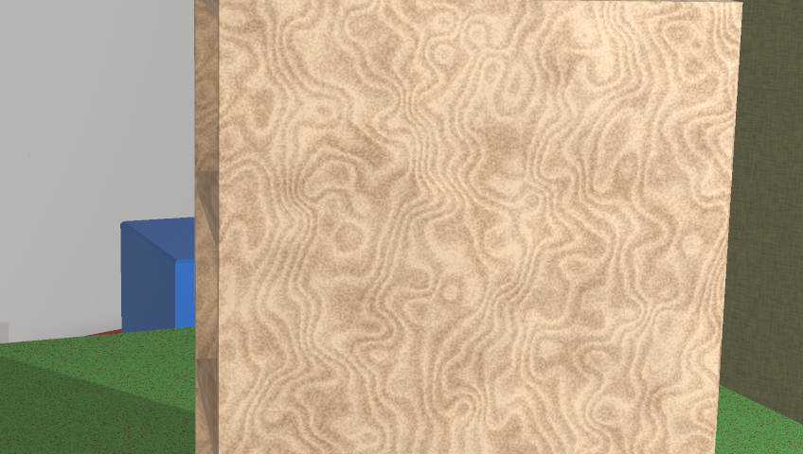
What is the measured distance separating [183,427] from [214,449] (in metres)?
0.51

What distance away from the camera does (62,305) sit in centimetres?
448.2

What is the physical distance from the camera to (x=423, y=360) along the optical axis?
3.429ft

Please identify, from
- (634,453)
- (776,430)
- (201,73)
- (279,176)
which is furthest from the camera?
(776,430)

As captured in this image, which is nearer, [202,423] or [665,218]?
[665,218]

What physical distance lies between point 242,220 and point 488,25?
186mm

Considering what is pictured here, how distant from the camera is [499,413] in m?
1.06

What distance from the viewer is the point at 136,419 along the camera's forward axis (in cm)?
159.7

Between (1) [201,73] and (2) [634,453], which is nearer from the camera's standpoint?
(2) [634,453]

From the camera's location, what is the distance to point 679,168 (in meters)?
1.05

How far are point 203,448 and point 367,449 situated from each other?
0.833 ft

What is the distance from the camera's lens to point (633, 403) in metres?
1.08

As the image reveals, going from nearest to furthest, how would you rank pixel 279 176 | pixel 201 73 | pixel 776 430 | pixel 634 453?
pixel 279 176 → pixel 634 453 → pixel 201 73 → pixel 776 430

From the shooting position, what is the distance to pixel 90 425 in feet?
5.18

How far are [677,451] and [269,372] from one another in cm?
26.8

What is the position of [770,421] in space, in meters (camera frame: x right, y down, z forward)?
(0.354, 0.187, 1.635)

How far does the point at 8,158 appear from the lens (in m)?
4.30

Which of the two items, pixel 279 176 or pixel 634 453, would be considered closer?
pixel 279 176

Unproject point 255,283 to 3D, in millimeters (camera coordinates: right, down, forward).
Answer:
(-87, 34, 1016)

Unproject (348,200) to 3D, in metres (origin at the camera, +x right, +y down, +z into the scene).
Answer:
(-0.031, -0.016, 1.016)

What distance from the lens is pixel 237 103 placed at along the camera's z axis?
99.3cm

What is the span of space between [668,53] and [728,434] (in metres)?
0.65

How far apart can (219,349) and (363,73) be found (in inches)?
7.34
